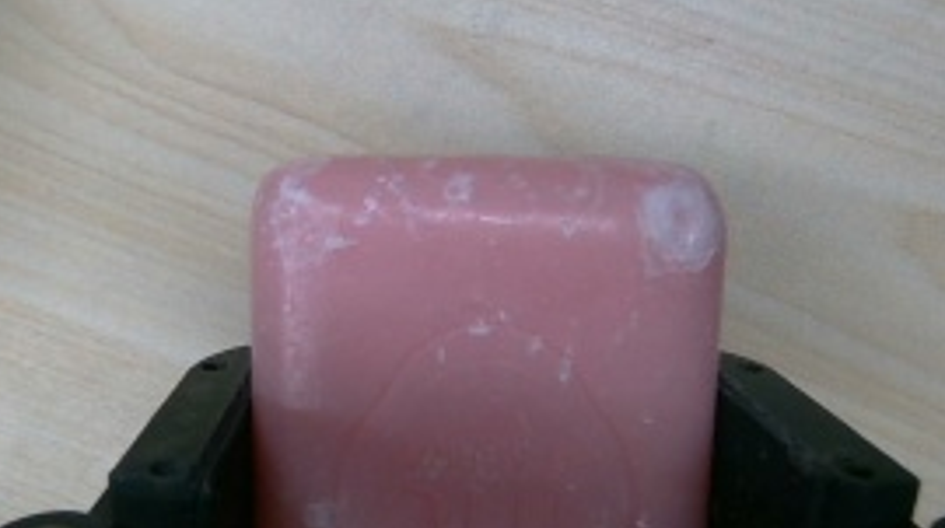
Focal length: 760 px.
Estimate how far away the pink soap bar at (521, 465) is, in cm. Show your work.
Actual span ≈ 4.8 cm
Edges: (260, 465), (705, 465)
Span in pixels = 705 − 260 = 445 px
Depth = focal length × actual span ÷ span in pixels = 760 × 4.8 ÷ 445 = 8.2 cm
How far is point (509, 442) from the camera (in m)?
0.079
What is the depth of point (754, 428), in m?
0.079
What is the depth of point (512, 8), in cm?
12.9
